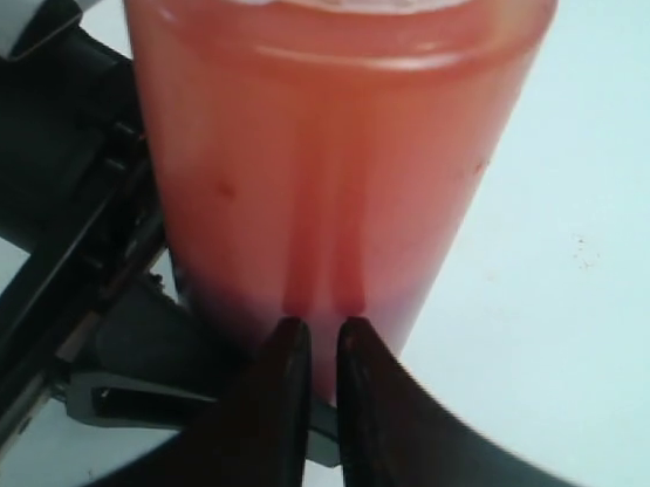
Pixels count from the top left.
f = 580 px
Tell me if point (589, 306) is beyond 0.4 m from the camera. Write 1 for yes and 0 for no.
0
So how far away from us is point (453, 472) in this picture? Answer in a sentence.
From where the picture was taken, point (453, 472) is about 0.063 m away.
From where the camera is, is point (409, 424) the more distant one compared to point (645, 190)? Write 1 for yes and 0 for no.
0
